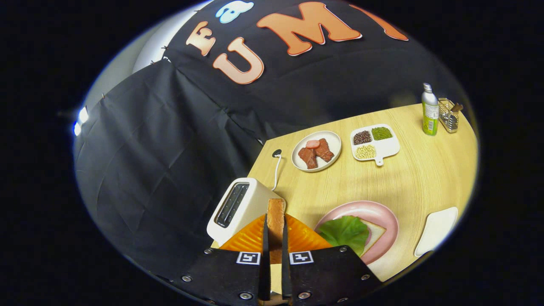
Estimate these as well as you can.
Is point x=344, y=65 further away from the camera than the bread slice at x=276, y=220? Write 1 for yes and 0 for no. 1
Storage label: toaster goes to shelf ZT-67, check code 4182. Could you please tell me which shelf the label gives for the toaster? The label gives shelf ZT-67 for the toaster.
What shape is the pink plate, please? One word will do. Round
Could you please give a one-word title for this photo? Breakfast
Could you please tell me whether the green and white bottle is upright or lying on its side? The bottle is standing upright.
